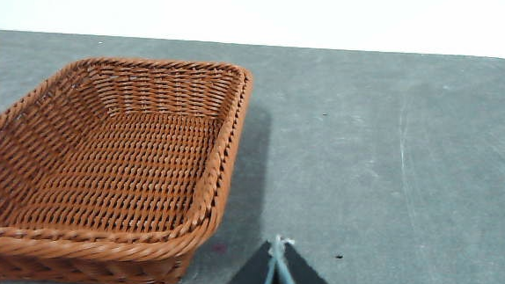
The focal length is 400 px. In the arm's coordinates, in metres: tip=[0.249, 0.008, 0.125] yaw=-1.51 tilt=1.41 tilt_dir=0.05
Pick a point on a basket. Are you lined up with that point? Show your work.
Basket: at (113, 156)
Where the gripper would land if lowered straight down: below the picture
Offset right in the picture: about -0.148 m
Offset up in the picture: about 0.223 m
Picture right, in the arm's axes = (cos(yaw), sin(yaw)) = (cos(-1.51), sin(-1.51)) = (0.061, -0.998)
Picture up, in the arm's axes = (-sin(yaw), cos(yaw)) = (0.998, 0.061)
Move = offset right * picture right + offset up * picture up = -0.148 * (0.061, -0.998) + 0.223 * (0.998, 0.061) = (0.214, 0.161) m
Target = tip + move = (0.249, 0.008) + (0.214, 0.161) = (0.463, 0.169) m
Distance to move = sqrt(0.214^2 + 0.161^2) = 0.268 m
Lined up (within 0.02 m)? 0.268 >= 0.02, so no
